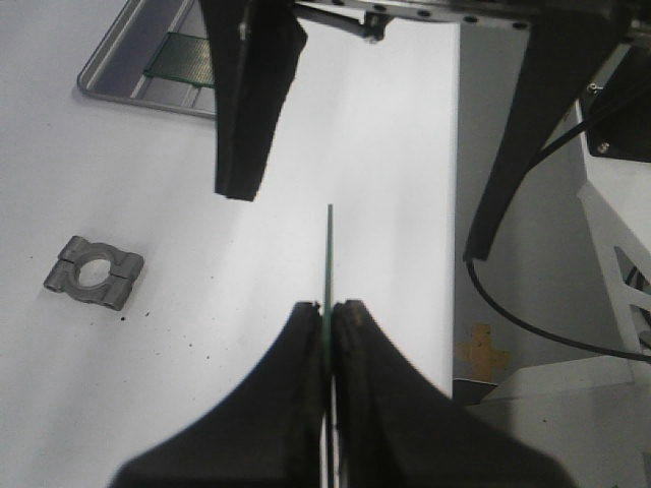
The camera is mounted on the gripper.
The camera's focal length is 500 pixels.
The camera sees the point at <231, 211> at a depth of 0.377 meters.
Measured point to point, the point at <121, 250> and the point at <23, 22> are 0.292 meters apart.
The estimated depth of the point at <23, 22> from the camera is 0.481 meters.
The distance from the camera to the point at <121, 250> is 0.343 meters.
